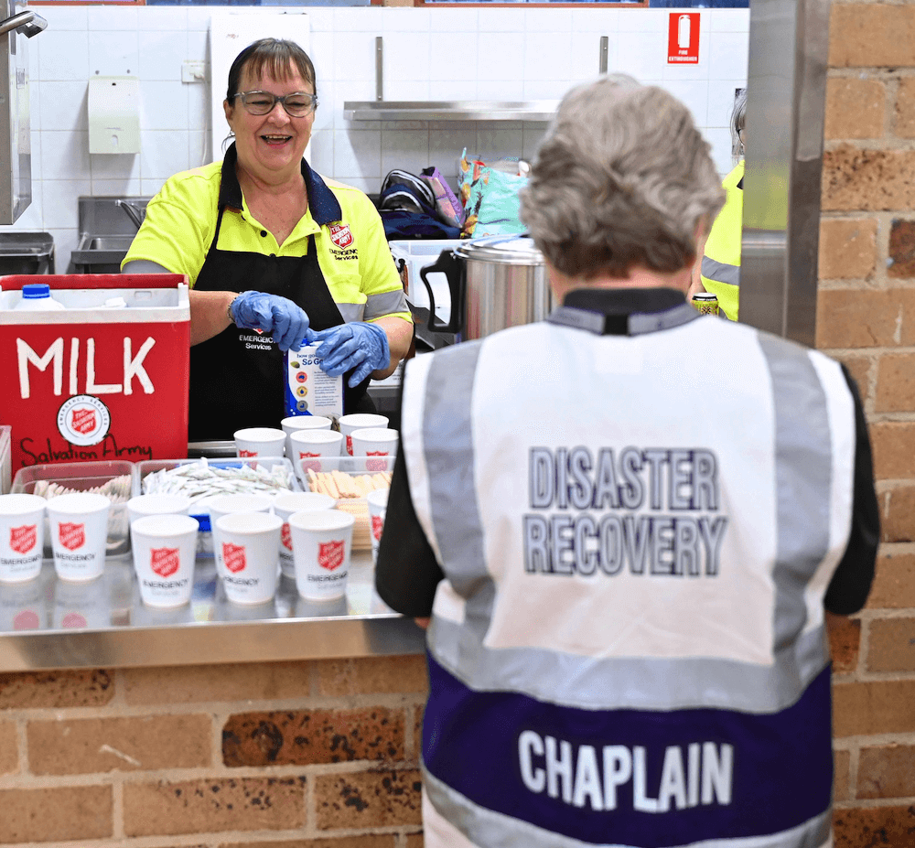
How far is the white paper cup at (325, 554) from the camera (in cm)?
286.4
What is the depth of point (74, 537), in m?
2.910
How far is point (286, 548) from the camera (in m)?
2.953
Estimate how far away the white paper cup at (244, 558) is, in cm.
284.4
